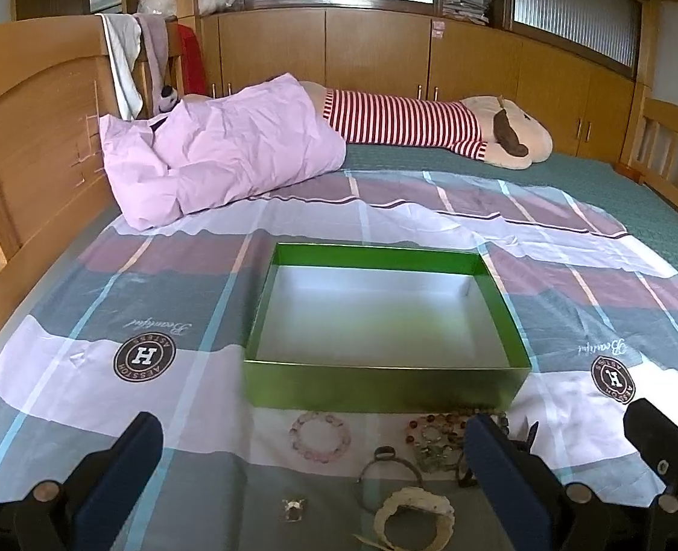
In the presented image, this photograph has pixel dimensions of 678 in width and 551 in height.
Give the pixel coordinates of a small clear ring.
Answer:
(292, 509)

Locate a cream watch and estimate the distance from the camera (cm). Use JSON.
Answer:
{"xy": [413, 522], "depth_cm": 25.8}

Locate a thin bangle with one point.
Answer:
[387,468]

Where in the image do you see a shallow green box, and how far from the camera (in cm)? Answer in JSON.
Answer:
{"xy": [387, 313], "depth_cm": 47.7}

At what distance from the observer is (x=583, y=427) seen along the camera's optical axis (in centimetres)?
33.2

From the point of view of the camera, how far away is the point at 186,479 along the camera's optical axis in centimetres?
27.6

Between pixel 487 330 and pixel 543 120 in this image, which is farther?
pixel 543 120

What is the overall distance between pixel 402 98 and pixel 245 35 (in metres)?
0.604

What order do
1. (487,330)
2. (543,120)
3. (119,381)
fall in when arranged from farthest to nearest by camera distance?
(543,120) → (487,330) → (119,381)

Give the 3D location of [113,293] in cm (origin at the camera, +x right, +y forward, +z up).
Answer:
(-33.9, 48.4, -2.1)

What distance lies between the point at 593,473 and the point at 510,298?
11.42 inches

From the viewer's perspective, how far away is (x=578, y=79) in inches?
46.70

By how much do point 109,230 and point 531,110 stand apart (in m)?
1.537

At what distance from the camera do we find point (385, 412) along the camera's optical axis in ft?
1.153

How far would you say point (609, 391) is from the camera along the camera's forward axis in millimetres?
369

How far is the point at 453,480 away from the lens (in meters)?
0.291

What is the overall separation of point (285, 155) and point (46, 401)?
639 mm

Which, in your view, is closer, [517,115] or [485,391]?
[485,391]

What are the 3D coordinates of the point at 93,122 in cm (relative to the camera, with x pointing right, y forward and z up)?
(-49.3, 59.5, 33.1)

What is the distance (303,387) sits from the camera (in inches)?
12.92

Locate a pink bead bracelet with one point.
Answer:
(318, 438)

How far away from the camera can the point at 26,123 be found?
39.8 cm
